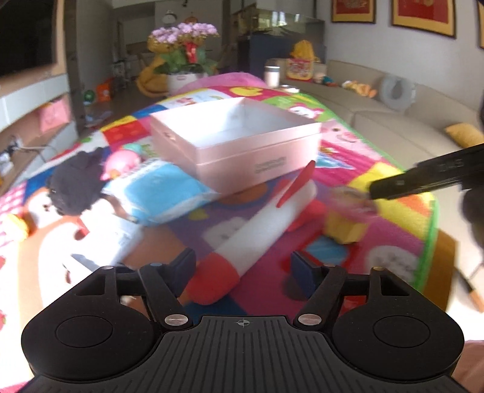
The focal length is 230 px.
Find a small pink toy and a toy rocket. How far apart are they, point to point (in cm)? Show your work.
Small pink toy: at (121, 161), depth ≈ 24.8 cm
Toy rocket: at (220, 271), depth ≈ 15.3 cm
Offset across the image ≈ 16.5 cm
Depth offset = 24.8 − 15.3 = 9.5 cm
Straight-line distance = √(offset across the image² + depth offset²) = √(16.5² + 9.5²) = 19.0 cm
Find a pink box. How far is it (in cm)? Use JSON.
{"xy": [236, 145], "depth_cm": 23.5}
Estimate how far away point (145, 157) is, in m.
0.351
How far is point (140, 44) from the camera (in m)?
4.151
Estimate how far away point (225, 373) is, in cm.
4.1
